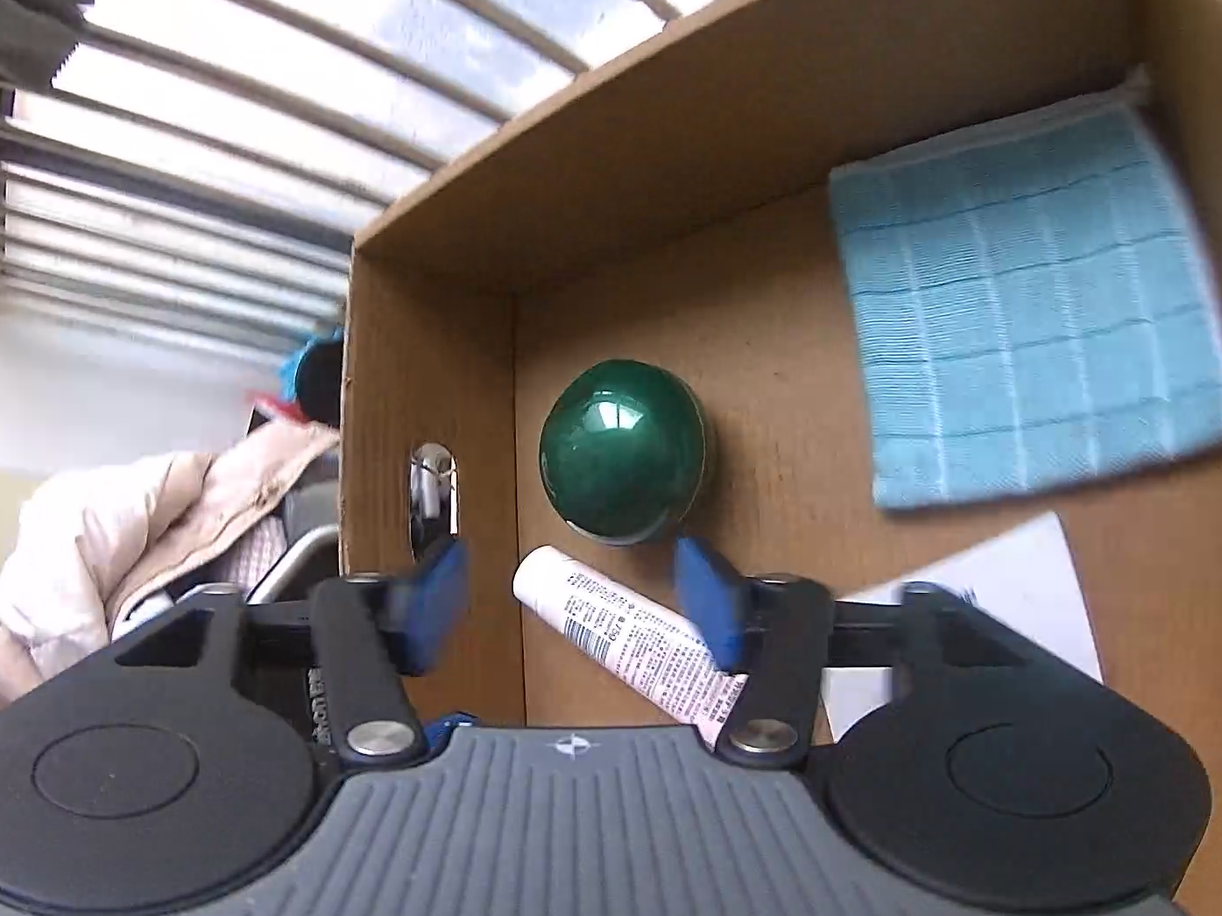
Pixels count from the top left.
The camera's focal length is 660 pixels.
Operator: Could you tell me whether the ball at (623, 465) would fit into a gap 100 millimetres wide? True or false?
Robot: true
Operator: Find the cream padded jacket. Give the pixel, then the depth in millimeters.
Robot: (141, 520), 520 millimetres
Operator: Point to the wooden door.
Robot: wooden door not found
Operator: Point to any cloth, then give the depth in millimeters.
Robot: (1024, 310), 181 millimetres
